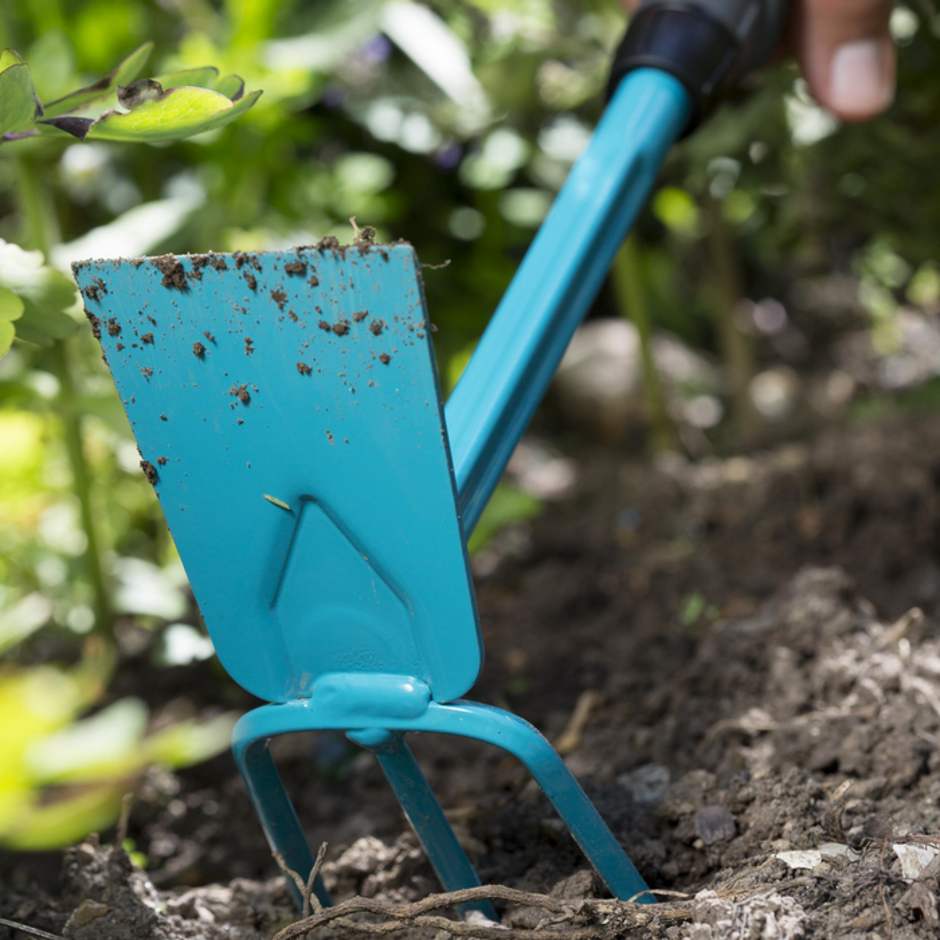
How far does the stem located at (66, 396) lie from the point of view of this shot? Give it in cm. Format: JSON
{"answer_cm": 36.8}
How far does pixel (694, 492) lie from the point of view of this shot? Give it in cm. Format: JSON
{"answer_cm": 45.8}
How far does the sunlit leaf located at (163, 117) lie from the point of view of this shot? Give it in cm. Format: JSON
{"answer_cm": 25.0}
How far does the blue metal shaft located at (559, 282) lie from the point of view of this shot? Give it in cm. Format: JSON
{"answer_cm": 28.6}
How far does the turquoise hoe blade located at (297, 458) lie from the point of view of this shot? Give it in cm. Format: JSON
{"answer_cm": 25.2}
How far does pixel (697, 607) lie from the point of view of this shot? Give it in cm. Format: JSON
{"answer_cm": 38.2}
